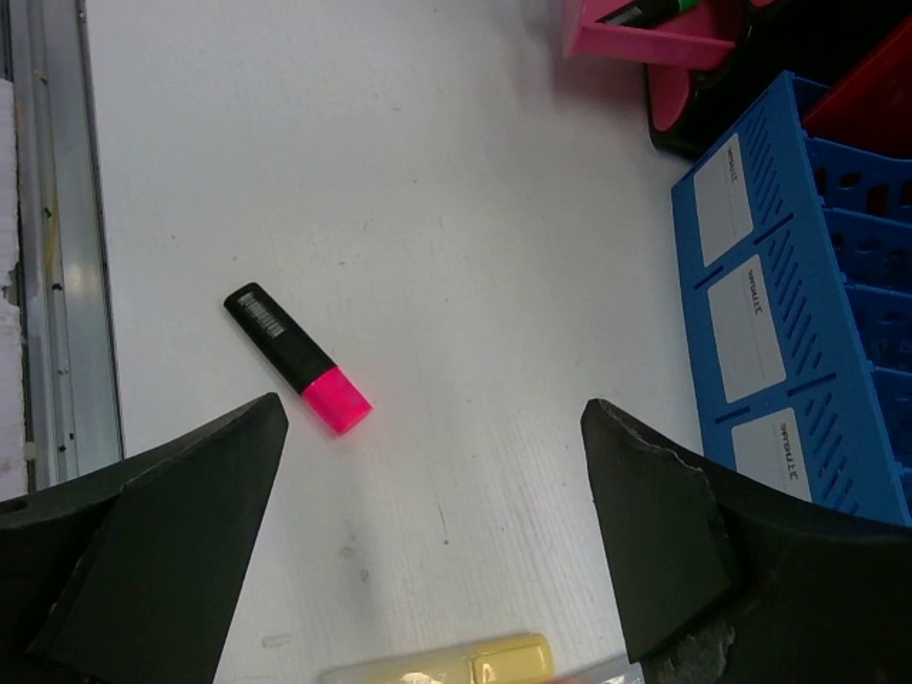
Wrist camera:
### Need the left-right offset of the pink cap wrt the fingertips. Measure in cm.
6.4 centimetres to the left

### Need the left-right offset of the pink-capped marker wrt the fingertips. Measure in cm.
7.7 centimetres to the left

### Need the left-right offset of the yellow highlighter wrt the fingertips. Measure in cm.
3.9 centimetres to the right

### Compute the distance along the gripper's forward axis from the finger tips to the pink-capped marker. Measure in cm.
10.7 centimetres

